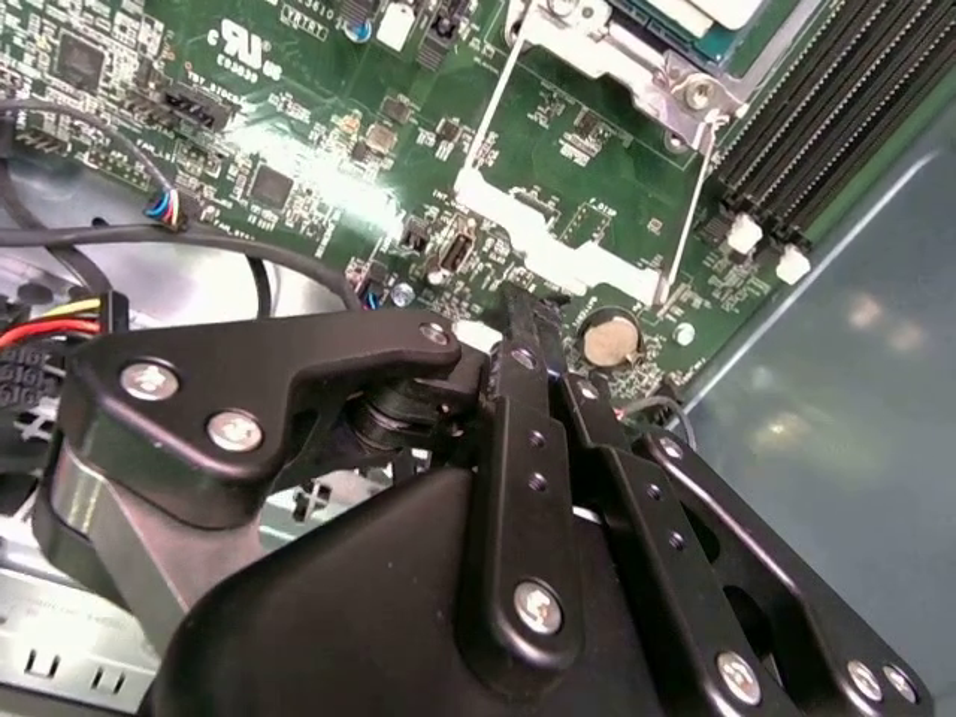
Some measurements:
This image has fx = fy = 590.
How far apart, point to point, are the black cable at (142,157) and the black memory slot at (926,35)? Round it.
0.22 m.

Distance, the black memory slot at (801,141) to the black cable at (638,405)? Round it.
0.10 m.

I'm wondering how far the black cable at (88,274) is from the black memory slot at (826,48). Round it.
0.22 m.

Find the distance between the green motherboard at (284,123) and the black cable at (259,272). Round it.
0.05 m.

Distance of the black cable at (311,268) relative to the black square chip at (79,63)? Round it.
0.08 m.

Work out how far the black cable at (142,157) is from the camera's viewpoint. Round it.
0.16 m.

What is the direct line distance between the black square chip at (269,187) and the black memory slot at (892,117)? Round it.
0.19 m.

